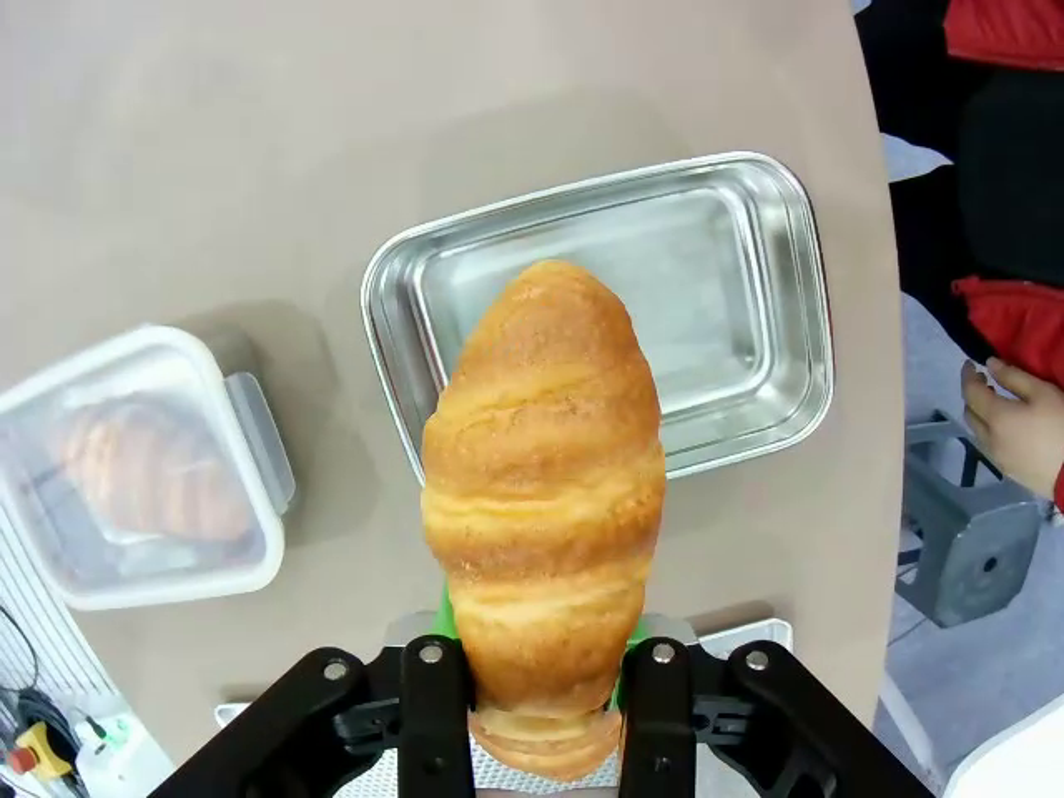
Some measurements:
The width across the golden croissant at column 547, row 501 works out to 4.4 centimeters.
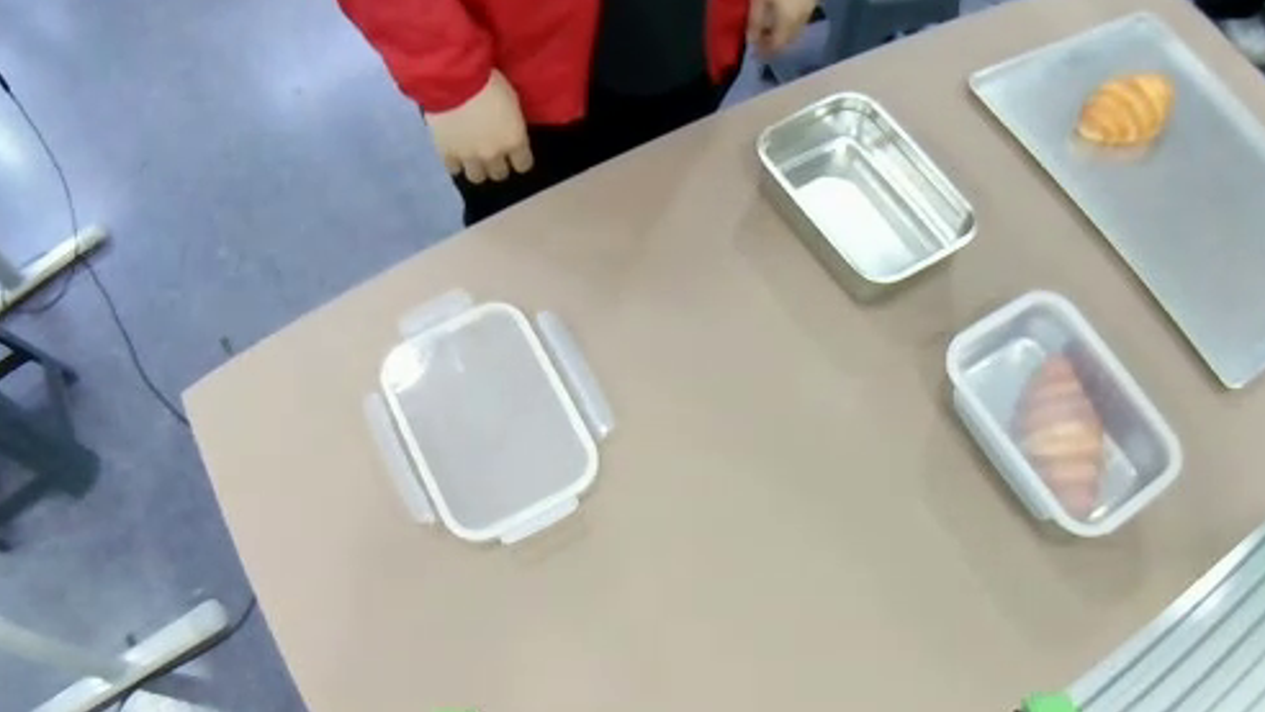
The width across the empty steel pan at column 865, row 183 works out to 18.1 centimeters.
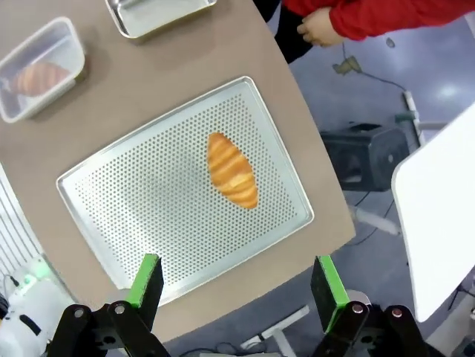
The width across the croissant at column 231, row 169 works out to 6.9 centimeters.
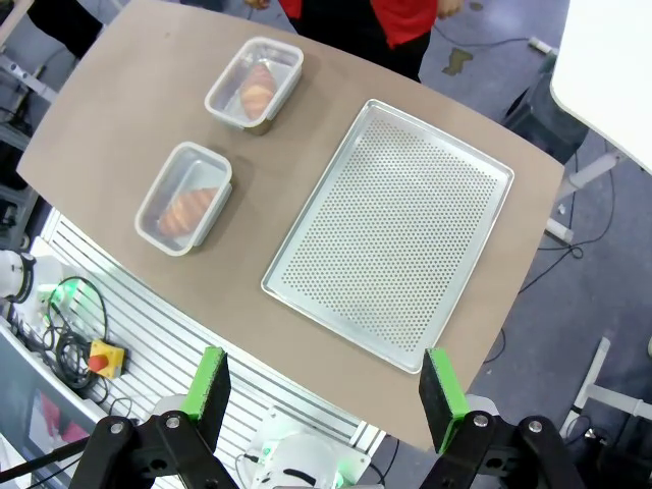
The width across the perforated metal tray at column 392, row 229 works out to 31.1 centimeters.
